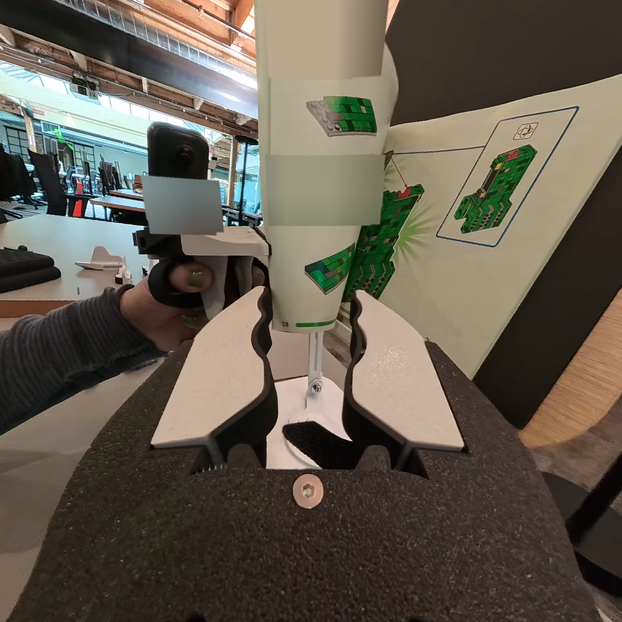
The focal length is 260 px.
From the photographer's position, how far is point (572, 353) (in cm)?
11.6

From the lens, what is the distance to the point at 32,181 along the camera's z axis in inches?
135.78

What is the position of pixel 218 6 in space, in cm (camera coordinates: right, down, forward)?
(-128.3, -423.6, 363.2)

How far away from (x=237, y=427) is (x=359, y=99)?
133 mm

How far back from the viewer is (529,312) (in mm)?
131

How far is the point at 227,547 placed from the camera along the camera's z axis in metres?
0.042

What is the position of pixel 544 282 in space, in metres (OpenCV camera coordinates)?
(0.116, -0.014, 0.130)

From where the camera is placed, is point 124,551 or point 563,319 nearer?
point 124,551

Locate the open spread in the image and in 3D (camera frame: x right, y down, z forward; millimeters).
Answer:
[471, 269], at (97, -25, 157)

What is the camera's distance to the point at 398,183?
0.722 feet

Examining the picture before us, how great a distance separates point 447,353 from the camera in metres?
0.154

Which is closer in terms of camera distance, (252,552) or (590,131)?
(252,552)

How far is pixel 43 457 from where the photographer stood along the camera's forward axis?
9.35 inches

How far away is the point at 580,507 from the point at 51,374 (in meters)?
1.605

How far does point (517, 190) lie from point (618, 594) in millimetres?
1478

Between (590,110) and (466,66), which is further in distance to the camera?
(466,66)

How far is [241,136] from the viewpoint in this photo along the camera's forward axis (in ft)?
14.078

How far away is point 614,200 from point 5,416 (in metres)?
0.414
